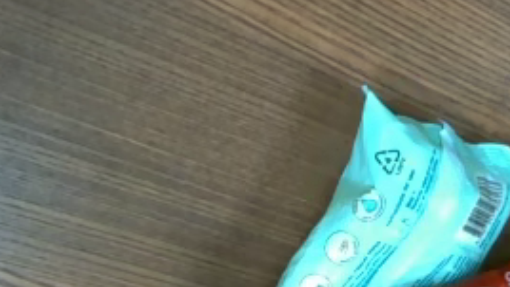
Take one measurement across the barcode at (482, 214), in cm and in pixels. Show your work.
Actual span ≈ 2.4 cm
Opposite edges: (475, 240), (492, 180)
Apparent span = √((492 − 475)² + (240 − 180)²) = 62 px
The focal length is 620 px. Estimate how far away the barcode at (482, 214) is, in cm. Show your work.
Distance from the camera = focal length × actual span ÷ apparent span = 620 × 2.4 ÷ 62 = 24.0 cm
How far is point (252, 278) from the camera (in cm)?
25.6
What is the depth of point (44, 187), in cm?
22.6
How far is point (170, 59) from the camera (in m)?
0.223
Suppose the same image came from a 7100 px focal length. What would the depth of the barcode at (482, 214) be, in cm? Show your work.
Distance from the camera = focal length × actual span ÷ apparent span = 7100 × 2.4 ÷ 62 = 274.8 cm
